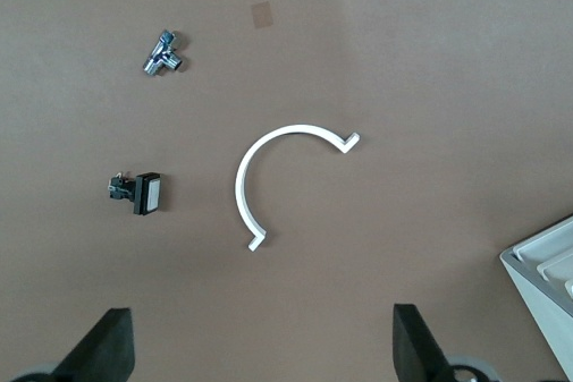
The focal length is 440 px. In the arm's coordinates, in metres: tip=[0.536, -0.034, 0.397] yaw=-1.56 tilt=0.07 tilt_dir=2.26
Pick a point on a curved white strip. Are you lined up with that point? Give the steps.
Curved white strip: pixel (310, 129)
Going straight down, the gripper lands at: (301, 156)
Offset right in the picture ≈ 0.012 m
Offset up in the picture ≈ 0.035 m
Picture right, in the arm's axes = (cos(yaw), sin(yaw)) = (cos(-1.56), sin(-1.56)) = (0.011, -1.000)
Picture up, in the arm's axes = (-sin(yaw), cos(yaw)) = (1.000, 0.011)
Move = offset right × picture right + offset up × picture up = 0.012 × (0.011, -1.000) + 0.035 × (1.000, 0.011) = (0.035, -0.012) m
New position = tip + move = (0.536, -0.034) + (0.035, -0.012) = (0.571, -0.046) m
Length of the move = √(0.035² + (-0.012)²) = 0.037 m
Lined up (within 0.02 m)? 0.037 ≥ 0.02, so no
